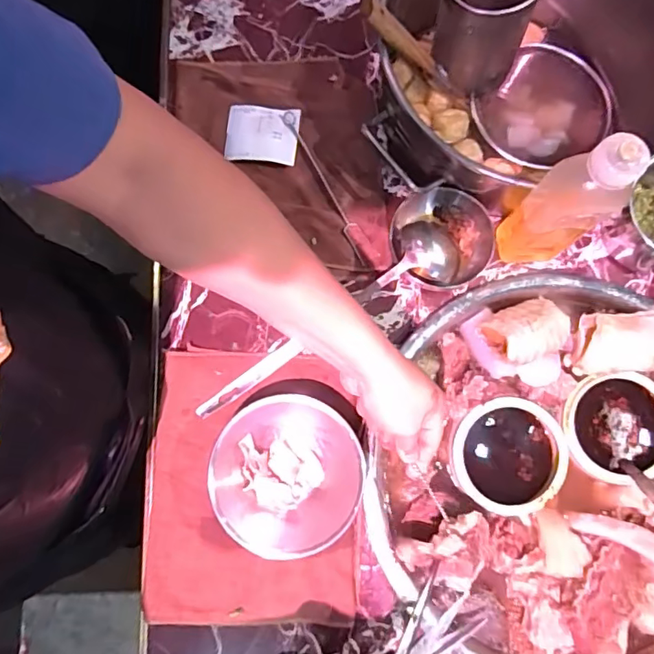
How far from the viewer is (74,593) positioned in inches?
50.22

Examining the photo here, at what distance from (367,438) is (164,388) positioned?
23.0 centimetres

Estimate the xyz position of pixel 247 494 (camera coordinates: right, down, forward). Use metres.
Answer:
(-0.082, 0.174, 0.539)

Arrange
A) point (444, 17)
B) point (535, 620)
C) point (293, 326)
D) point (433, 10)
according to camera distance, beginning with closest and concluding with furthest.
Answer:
point (293, 326) < point (535, 620) < point (444, 17) < point (433, 10)

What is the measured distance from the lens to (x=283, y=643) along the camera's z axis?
0.54 meters

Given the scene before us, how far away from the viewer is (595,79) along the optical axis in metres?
0.71

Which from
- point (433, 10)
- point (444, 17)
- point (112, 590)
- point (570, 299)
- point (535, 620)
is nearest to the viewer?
point (535, 620)

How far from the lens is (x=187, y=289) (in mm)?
600

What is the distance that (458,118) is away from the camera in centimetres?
70.9

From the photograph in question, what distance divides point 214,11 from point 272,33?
8.0cm

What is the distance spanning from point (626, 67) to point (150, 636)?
934 millimetres

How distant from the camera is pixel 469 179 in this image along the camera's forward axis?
56.5cm

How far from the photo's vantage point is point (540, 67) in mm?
742

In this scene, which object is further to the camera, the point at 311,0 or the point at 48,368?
the point at 311,0

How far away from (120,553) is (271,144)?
1.13 metres

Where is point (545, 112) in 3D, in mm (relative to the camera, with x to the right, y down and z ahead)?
(309, -304, 735)

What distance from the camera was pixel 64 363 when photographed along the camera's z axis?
380mm

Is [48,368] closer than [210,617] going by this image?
Yes

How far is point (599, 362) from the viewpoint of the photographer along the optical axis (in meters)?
0.56

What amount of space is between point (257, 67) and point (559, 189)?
1.311 ft

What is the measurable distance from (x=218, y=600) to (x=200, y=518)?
0.274 ft

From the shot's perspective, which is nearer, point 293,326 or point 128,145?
point 128,145

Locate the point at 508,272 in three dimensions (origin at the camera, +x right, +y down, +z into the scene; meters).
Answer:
(0.215, -0.064, 0.615)
